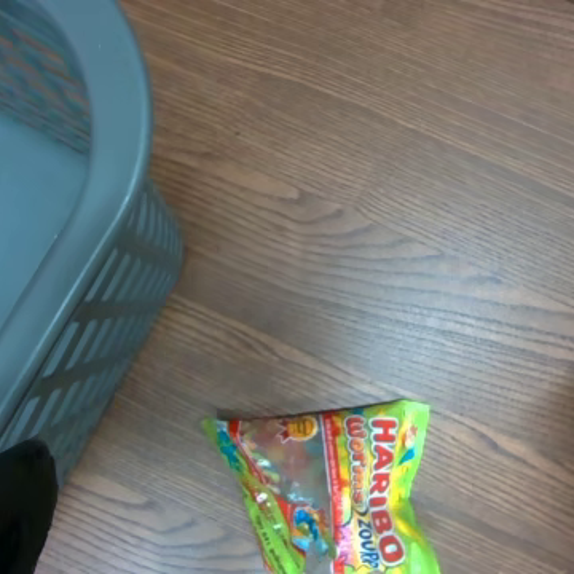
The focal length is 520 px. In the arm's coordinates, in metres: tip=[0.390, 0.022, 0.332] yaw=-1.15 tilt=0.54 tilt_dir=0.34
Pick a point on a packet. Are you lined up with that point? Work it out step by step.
Packet: at (324, 464)
Spot straight below the gripper: (301, 361)
Offset right in the picture ≈ 0.017 m
Offset up in the picture ≈ -0.074 m
Picture right, in the arm's axes = (cos(yaw), sin(yaw)) = (cos(-1.15), sin(-1.15)) = (0.408, -0.913)
Picture up, in the arm's axes = (-sin(yaw), cos(yaw)) = (0.913, 0.408)
Move = offset right × picture right + offset up × picture up = 0.017 × (0.408, -0.913) + (-0.074) × (0.913, 0.408) = (-0.061, -0.046) m
Goal = tip + move = (0.390, 0.022) + (-0.061, -0.046) = (0.329, -0.024) m
Length of the move = √((-0.061)² + (-0.046)²) = 0.076 m
Lined up (within 0.02 m)? 0.076 ≥ 0.02, so no
